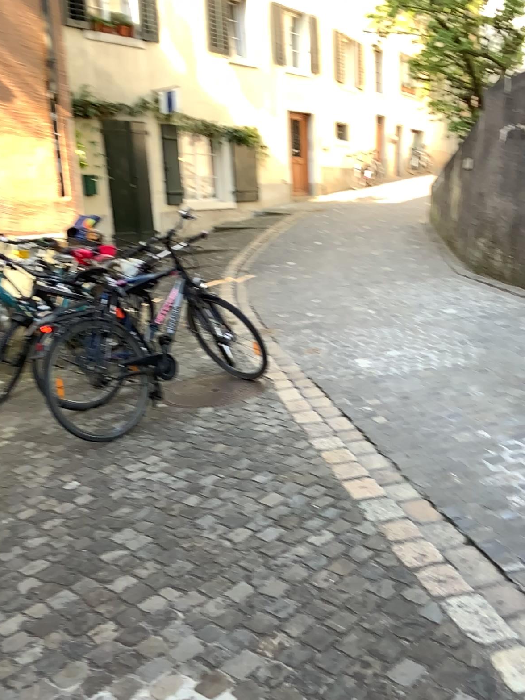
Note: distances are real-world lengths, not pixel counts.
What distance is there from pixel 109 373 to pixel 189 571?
181 cm

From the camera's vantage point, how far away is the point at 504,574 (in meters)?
2.40

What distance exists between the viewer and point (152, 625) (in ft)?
7.63

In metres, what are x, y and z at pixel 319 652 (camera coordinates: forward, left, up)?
(2.08, -0.17, -0.89)

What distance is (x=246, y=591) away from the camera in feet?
8.00

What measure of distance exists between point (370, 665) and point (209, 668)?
18.5 inches

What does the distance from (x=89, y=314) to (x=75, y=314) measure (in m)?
0.08

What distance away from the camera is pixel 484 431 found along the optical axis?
374 centimetres

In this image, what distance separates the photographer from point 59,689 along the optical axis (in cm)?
209

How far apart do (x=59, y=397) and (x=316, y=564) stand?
2015 mm

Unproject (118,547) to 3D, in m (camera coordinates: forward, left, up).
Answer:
(2.86, 0.57, -0.79)

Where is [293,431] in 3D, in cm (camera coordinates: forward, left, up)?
(393, -17, -45)

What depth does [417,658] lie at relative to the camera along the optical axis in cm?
200

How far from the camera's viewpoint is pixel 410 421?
156 inches

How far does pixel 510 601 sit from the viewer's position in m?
2.25

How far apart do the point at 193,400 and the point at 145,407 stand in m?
0.31

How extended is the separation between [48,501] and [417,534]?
175 centimetres

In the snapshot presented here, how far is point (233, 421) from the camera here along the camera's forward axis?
13.7ft
